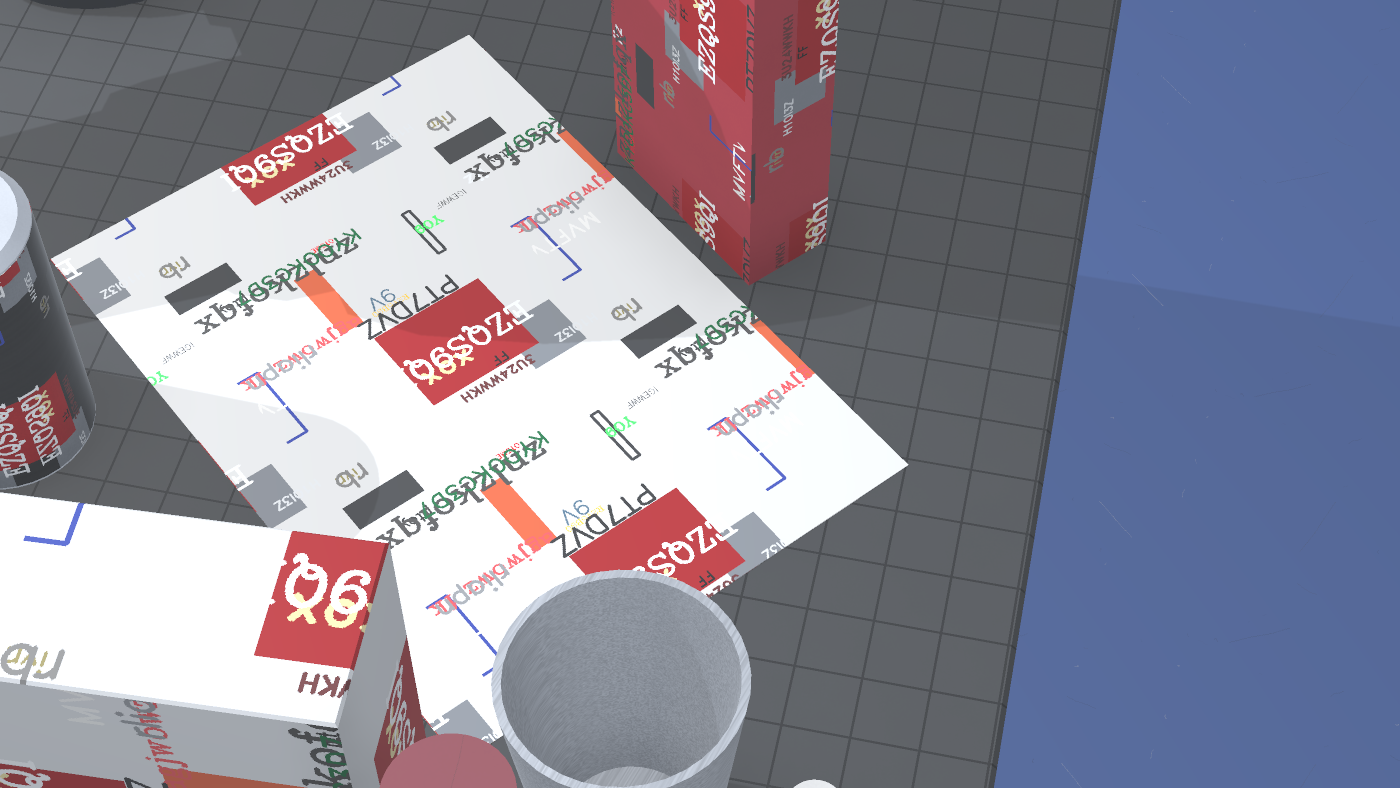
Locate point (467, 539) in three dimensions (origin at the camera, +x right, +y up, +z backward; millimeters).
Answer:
(-88, -55, -933)

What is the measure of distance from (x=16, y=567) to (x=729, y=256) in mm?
458

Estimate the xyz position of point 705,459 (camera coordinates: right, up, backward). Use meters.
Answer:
(0.002, -0.025, -0.955)

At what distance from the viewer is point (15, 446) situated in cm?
92.5

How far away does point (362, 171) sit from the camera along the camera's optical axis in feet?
3.431

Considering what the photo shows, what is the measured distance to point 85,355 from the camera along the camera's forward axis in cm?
98.7

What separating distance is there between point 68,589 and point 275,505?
35.0 cm

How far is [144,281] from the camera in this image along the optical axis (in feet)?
3.313

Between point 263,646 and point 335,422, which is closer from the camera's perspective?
point 263,646

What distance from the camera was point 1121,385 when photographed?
6.373 feet

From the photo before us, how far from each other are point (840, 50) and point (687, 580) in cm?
28.4

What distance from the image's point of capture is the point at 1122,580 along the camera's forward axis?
6.016 feet

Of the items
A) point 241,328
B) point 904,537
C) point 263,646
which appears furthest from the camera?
point 241,328

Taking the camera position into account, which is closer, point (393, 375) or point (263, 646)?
point (263, 646)

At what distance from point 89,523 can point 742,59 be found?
0.380m

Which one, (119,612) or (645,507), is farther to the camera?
(645,507)

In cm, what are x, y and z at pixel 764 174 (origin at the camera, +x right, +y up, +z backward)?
(2.5, 8.5, -95.9)

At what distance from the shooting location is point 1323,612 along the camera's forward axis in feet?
5.959

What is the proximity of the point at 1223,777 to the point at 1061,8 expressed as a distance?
798mm

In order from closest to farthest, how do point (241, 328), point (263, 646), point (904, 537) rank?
point (263, 646), point (904, 537), point (241, 328)

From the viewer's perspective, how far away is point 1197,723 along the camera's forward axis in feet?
5.777

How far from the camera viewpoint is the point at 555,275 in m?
1.011

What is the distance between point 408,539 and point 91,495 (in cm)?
12.5
